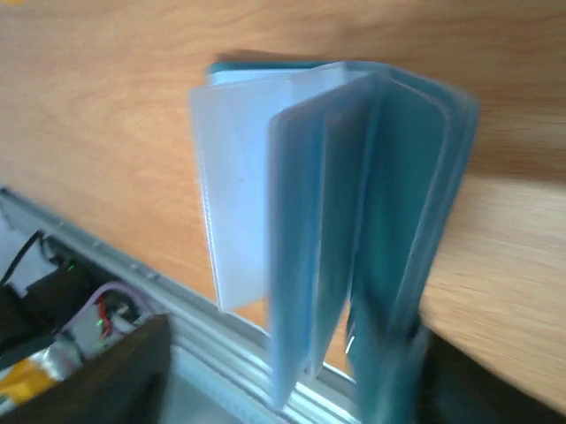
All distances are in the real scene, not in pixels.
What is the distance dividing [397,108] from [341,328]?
0.14 m

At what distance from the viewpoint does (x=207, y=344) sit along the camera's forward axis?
0.33 metres

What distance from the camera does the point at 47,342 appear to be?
0.39 m

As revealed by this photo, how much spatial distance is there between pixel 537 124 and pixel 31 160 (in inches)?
18.38

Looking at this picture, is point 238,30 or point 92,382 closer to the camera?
point 92,382

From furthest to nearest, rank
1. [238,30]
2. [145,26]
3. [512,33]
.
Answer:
1. [145,26]
2. [238,30]
3. [512,33]

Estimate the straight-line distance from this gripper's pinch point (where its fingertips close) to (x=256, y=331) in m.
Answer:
0.18

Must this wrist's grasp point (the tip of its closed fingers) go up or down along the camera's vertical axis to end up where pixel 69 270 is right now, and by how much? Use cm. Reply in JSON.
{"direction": "down", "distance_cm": 4.2}

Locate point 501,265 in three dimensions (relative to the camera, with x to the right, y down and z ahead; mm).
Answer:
(81, 21, 126)

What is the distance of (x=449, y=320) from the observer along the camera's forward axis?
0.15 meters

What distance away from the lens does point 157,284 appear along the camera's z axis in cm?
34.8

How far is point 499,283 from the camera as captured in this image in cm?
13.0

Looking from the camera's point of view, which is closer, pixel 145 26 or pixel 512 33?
pixel 512 33

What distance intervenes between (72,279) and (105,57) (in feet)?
1.02

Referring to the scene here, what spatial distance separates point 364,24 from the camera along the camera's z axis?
11.6 centimetres

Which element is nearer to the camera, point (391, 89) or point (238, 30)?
point (391, 89)

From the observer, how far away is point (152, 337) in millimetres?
87

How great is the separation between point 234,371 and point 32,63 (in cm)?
31.7

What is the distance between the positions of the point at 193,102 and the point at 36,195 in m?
0.40

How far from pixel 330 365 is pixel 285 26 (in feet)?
0.65

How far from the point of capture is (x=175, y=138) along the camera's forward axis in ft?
0.69

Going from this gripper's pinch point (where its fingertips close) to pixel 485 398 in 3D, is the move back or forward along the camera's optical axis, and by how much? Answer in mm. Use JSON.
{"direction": "back", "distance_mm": 30}

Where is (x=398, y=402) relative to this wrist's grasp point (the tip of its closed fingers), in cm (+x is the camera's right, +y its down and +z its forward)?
(2.9, 1.4, -1.0)

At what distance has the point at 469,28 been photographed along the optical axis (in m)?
0.10

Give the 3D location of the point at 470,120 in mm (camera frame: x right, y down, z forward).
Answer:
(60, -28, 108)

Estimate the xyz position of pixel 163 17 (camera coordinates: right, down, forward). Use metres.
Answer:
(-0.057, -0.094, 0.169)

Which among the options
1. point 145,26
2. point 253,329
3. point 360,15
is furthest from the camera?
point 253,329
